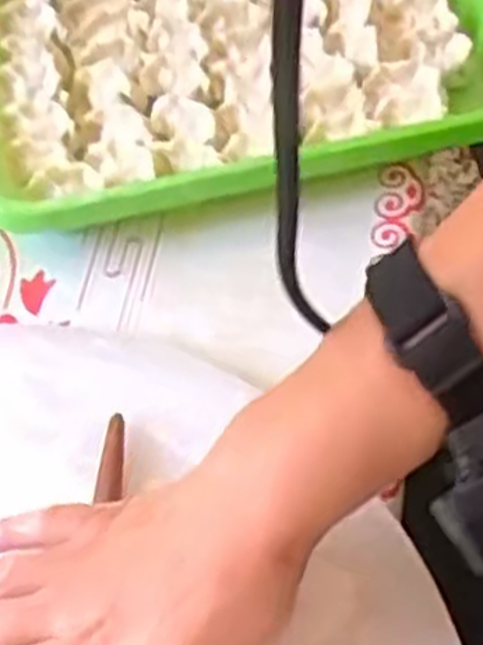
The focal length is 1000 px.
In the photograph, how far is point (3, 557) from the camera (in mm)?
412

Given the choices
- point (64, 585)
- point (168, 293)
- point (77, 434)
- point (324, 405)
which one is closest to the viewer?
point (324, 405)

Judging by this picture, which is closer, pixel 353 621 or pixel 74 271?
pixel 353 621

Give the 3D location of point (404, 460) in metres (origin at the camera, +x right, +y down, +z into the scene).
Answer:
(0.055, 0.046, 0.333)

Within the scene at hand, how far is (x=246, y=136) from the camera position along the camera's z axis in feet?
1.839

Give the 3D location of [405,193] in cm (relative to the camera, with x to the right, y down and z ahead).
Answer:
(9.1, -7.1, 55.2)

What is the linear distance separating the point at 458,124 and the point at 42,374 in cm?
25.1

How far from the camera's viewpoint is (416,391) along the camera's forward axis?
32.3 centimetres

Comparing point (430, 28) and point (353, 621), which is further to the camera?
point (430, 28)

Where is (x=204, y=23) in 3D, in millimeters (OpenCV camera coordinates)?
(-21, -179, 612)

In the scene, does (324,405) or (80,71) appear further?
(80,71)

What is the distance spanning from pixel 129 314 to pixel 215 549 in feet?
0.646

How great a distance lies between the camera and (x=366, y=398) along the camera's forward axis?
0.326m

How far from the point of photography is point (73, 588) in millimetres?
382

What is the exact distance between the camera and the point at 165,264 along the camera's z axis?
53.6cm

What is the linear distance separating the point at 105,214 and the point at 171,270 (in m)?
0.044

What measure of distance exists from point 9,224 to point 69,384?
0.098 metres

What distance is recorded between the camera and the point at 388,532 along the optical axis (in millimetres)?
419

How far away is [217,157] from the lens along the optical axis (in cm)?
55.5

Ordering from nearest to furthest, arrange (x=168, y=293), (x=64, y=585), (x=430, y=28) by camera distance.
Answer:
(x=64, y=585)
(x=168, y=293)
(x=430, y=28)

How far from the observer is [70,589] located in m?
0.383

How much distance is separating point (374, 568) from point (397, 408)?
11.6 cm
